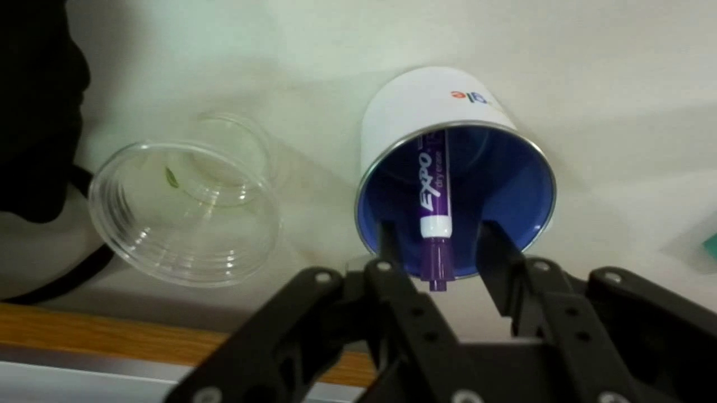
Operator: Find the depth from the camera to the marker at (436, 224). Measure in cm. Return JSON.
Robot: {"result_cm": 22.6}
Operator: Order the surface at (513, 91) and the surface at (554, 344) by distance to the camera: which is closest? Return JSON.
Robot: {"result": "surface at (554, 344)"}
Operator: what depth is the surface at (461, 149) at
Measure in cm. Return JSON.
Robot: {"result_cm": 27.0}
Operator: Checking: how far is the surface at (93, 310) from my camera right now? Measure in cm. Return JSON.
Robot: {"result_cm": 35.9}
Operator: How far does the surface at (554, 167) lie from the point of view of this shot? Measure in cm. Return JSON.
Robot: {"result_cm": 28.7}
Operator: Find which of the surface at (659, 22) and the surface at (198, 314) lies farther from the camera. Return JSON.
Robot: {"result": "surface at (198, 314)"}
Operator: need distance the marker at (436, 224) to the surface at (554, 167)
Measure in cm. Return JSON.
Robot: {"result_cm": 11.7}
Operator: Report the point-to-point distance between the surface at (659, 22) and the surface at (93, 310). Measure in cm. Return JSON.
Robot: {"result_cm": 46.4}
